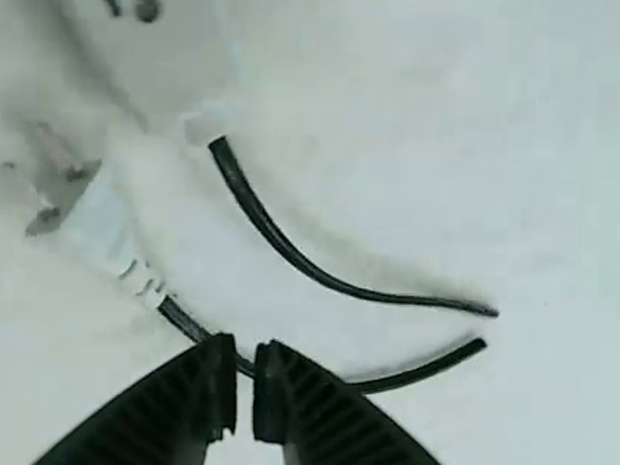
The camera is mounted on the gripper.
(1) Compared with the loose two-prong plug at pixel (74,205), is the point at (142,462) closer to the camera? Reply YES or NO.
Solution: YES
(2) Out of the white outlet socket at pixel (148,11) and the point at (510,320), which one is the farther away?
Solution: It's the point at (510,320).
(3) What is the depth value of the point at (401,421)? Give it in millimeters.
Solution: The camera is 229 millimeters from the point at (401,421).
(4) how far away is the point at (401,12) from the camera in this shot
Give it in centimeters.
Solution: About 19 centimeters from the camera.
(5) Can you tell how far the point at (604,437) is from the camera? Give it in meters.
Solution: 0.28 meters.
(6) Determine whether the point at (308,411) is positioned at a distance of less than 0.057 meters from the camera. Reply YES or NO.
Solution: NO
